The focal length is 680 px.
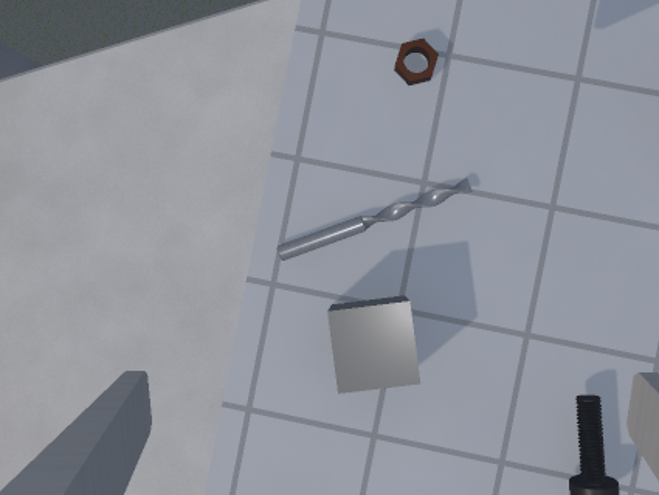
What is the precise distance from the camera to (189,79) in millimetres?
295

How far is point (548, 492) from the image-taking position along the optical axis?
0.939 ft

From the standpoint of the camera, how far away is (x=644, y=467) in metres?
0.284

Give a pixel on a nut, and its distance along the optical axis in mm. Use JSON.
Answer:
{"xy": [420, 48], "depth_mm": 283}

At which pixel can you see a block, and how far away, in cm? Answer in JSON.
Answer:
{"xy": [374, 345], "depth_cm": 25.8}

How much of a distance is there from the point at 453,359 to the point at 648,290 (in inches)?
3.39

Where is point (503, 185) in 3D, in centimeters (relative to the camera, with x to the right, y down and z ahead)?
(7.3, -2.6, 28.7)

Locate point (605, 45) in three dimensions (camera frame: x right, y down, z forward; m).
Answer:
(0.116, -0.085, 0.285)

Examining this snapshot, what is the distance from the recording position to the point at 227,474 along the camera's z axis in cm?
29.3

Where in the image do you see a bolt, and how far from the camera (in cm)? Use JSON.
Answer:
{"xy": [591, 458], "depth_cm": 27.2}

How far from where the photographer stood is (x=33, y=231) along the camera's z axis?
0.979 feet

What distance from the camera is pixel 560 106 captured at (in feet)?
0.938

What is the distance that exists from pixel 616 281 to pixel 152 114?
21.0 centimetres

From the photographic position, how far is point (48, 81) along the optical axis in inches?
11.74

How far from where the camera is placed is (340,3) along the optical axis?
0.954 feet
